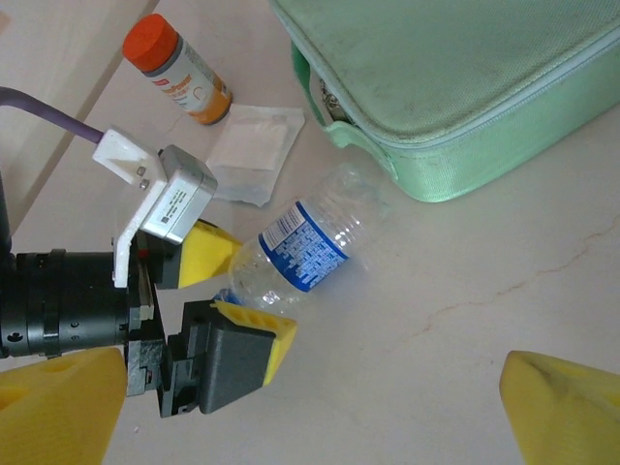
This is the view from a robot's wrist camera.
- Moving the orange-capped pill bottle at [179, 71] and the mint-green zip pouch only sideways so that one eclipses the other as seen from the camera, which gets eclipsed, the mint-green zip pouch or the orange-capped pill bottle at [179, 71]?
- The orange-capped pill bottle
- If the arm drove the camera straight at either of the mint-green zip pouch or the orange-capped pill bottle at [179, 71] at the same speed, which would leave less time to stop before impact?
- The mint-green zip pouch
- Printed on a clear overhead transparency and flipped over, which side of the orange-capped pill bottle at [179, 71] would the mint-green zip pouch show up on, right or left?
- Left
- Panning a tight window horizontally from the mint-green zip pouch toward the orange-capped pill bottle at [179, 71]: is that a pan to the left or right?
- Left
